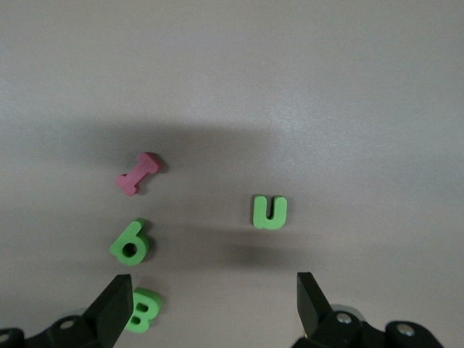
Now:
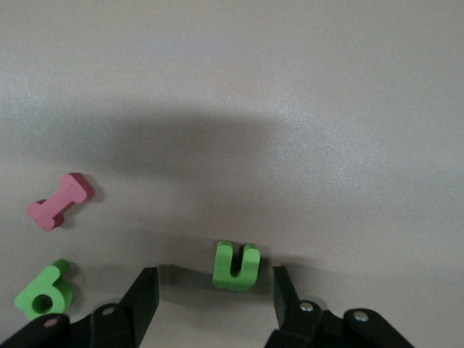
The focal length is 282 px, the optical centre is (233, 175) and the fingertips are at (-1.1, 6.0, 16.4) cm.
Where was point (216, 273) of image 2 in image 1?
[256, 217]
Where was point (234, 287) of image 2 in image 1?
[270, 226]
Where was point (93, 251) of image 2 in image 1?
[163, 211]
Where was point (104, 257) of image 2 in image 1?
[171, 214]
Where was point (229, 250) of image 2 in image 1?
[264, 200]
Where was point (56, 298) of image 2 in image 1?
[139, 245]
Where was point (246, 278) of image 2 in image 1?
[278, 220]
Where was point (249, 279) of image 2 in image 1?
[280, 220]
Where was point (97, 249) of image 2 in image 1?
[165, 210]
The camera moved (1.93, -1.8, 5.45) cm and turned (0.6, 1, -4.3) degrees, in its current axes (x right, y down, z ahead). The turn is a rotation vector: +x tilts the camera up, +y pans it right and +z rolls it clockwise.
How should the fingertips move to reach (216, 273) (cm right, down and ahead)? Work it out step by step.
In image 1: (256, 217)
Lens distortion: small
Corrected for the turn = (256, 217) rotated by (-0.6, -1, 4.3) degrees = (248, 221)
Disparity in y = 221 - 273 = -52 px
Pixels from centre = 221 - 175 = 46 px
Depth = (focal length × move down - pixels from centre × move ahead) / disparity = (282 × (-1.8) - 46 × 5.45) / (-52) = (-507.6 - 250.7) / (-52) = -758.3 / (-52) = 14.6 cm
Right of the camera = (x - centre x) × depth / focal length = (216 - 233) × 14.6 / 282 = -0.9 cm
Down from the camera = (y - centre y) × depth / focal length = (273 - 175) × 14.6 / 282 = 5.1 cm
From the fingertips = (right, down, depth) - fingertips = (-0.9, 5.1, 14.6) - (-1.1, 6.0, 16.4) = (0.2, -0.9, -1.8) cm
If I closed now, would that point be between the fingertips? maybe
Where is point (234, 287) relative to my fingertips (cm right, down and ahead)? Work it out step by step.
In image 1: (270, 226)
Lens distortion: small
Corrected for the turn = (270, 226) rotated by (-0.6, -1, 4.3) degrees = (261, 231)
Disparity in y = 231 - 287 = -56 px
Pixels from centre = 231 - 175 = 56 px
Depth = (focal length × move down - pixels from centre × move ahead) / disparity = (282 × (-1.8) - 56 × 5.45) / (-56) = (-507.6 - 305.2) / (-56) = -812.8 / (-56) = 14.5 cm
Right of the camera = (x - centre x) × depth / focal length = (234 - 233) × 14.5 / 282 = 0.1 cm
Down from the camera = (y - centre y) × depth / focal length = (287 - 175) × 14.5 / 282 = 5.8 cm
From the fingertips = (right, down, depth) - fingertips = (0.1, 5.8, 14.5) - (-1.1, 6.0, 16.4) = (1.2, -0.2, -1.9) cm
If I closed now, would that point be between the fingertips? yes
